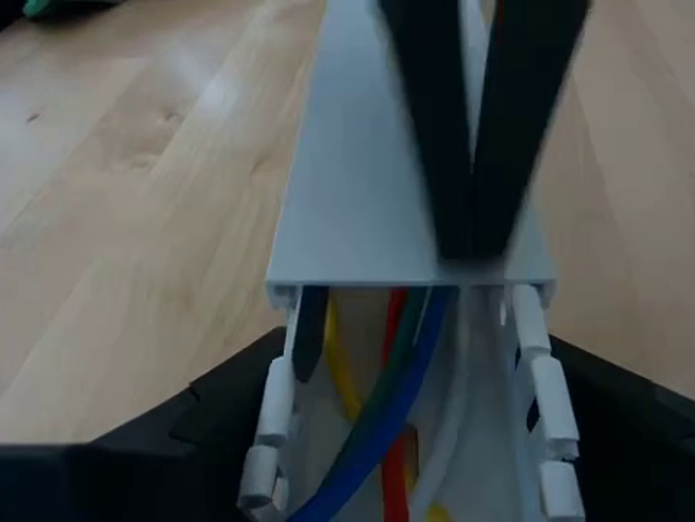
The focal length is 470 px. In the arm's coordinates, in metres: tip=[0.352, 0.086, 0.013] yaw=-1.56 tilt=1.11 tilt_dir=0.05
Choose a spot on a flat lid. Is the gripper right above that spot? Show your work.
Flat lid: pixel (365, 189)
Spot straight below the gripper: (411, 347)
Error right in the picture: about -0.008 m
Error up in the picture: about 0.018 m
Picture right, in the arm's axes = (cos(yaw), sin(yaw)) = (cos(-1.56), sin(-1.56)) = (0.011, -1.000)
Picture up, in the arm's axes = (-sin(yaw), cos(yaw)) = (1.000, 0.011)
Move = error right * picture right + error up * picture up = -0.008 * (0.011, -1.000) + 0.018 * (1.000, 0.011) = (0.018, 0.008) m
Target = tip + move = (0.352, 0.086) + (0.018, 0.008) = (0.370, 0.094) m
Distance to move = sqrt(0.018^2 + 0.008^2) = 0.01970 m
Lined up (within 0.02 m)? 0.01970 < 0.02, so yes
